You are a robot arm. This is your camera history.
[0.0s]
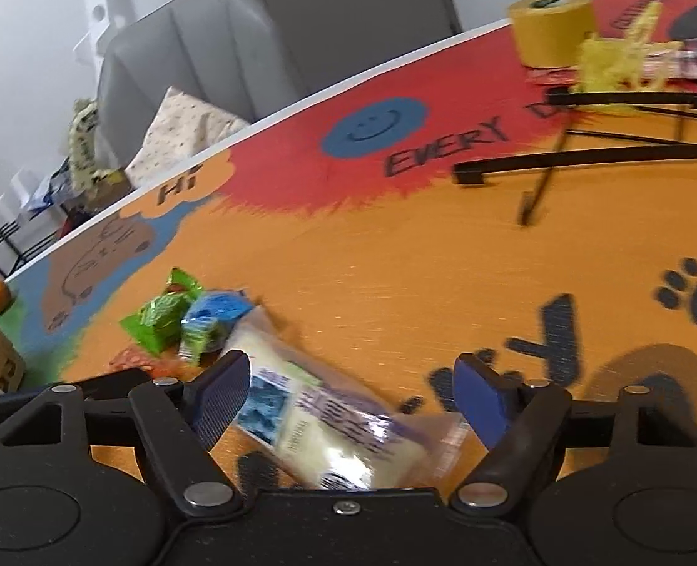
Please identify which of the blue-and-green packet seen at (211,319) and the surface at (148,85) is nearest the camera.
blue-and-green packet seen at (211,319)
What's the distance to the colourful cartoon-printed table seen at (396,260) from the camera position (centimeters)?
26.6
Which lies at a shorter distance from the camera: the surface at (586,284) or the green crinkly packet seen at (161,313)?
surface at (586,284)
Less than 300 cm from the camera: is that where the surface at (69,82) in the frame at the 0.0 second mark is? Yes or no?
yes
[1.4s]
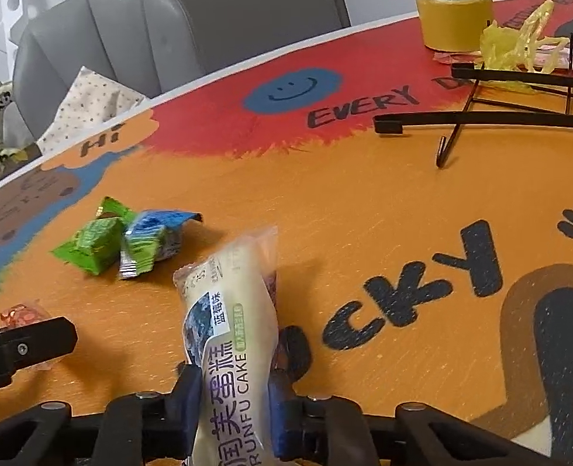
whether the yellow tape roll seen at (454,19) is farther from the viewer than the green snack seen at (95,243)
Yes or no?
yes
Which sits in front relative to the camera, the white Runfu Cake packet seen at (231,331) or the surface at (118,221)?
white Runfu Cake packet seen at (231,331)
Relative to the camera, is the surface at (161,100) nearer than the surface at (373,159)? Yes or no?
no
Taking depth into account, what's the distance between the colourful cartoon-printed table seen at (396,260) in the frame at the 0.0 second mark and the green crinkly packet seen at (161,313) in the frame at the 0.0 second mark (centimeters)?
14.9
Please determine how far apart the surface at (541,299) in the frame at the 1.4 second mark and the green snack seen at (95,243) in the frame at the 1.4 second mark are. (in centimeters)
25.6
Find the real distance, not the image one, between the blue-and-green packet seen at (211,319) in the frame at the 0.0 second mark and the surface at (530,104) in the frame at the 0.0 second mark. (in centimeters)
27.4
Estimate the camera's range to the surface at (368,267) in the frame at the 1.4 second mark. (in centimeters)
22.0
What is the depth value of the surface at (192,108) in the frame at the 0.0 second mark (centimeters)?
92.3
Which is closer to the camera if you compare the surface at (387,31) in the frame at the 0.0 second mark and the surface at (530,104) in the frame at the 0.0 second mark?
surface at (530,104) in the frame at the 0.0 second mark
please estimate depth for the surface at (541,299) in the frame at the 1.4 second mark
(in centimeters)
17.8
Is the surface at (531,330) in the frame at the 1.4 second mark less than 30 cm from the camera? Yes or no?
yes
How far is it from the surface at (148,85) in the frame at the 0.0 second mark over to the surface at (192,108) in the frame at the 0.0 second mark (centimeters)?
13.7
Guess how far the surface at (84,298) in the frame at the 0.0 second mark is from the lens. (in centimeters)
39.0
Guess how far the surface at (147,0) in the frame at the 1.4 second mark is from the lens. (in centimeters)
84.8
